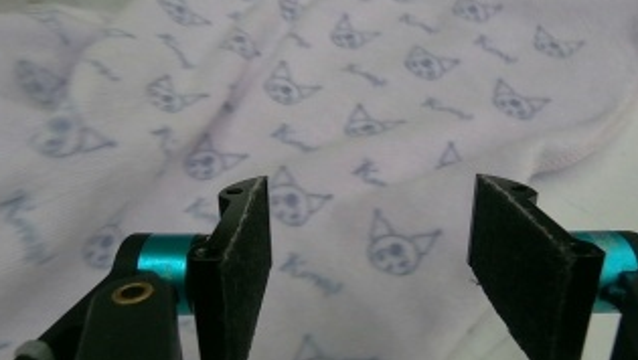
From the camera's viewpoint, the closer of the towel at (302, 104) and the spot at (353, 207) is the spot at (353, 207).
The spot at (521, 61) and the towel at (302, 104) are 12.5 centimetres apart.
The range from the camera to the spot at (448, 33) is 26.3 centimetres.
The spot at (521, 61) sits 24.6 centimetres from the camera.
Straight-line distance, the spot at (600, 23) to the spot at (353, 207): 20.4 centimetres.
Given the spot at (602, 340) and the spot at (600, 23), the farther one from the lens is the spot at (600, 23).
